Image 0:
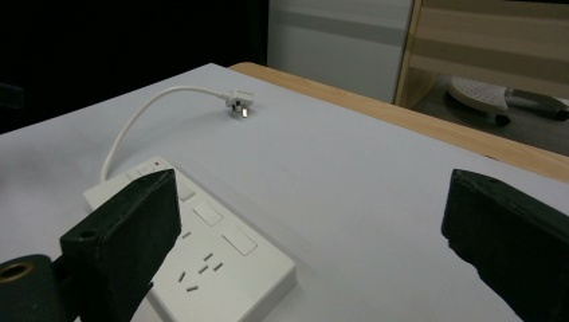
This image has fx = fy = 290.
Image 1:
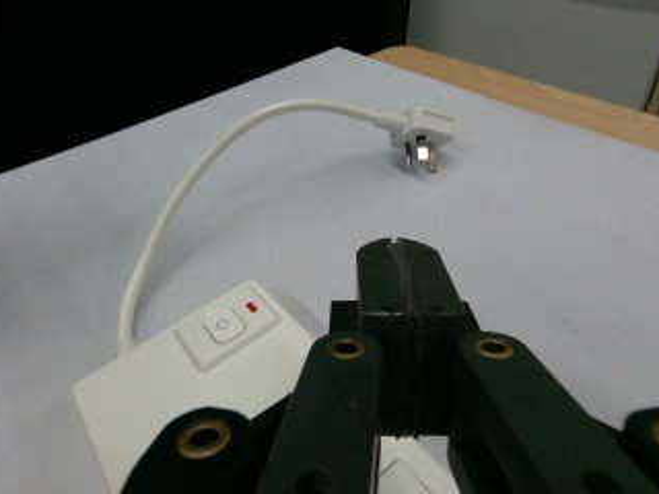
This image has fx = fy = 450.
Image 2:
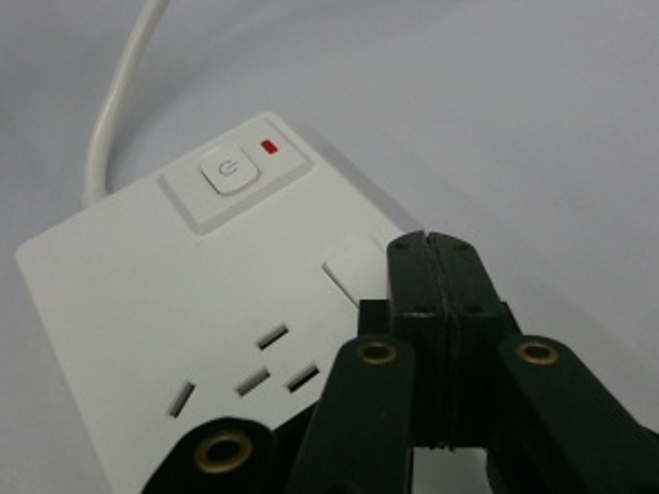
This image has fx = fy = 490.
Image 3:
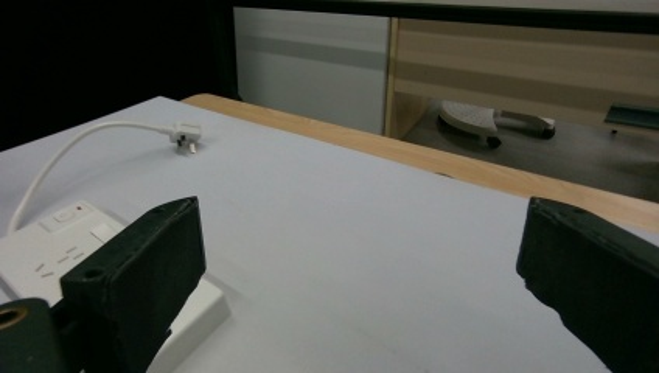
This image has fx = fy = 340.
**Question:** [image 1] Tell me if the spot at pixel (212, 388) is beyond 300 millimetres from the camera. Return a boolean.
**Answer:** False

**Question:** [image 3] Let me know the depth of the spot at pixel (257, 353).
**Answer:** 230 millimetres

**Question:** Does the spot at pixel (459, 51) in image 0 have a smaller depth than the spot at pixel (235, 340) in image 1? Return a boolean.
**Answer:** False

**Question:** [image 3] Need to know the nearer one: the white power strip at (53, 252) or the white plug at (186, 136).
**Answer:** The white power strip

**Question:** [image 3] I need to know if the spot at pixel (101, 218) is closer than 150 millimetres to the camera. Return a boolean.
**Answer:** False

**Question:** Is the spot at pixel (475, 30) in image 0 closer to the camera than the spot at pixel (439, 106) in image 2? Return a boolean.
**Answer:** False

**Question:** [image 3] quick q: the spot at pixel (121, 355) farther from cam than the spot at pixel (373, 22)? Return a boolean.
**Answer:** False

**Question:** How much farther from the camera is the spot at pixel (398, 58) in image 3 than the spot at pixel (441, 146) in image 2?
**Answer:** 1244 millimetres

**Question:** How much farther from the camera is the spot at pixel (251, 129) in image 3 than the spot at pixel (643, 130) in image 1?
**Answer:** 180 millimetres

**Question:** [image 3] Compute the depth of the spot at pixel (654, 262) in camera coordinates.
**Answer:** 60 millimetres

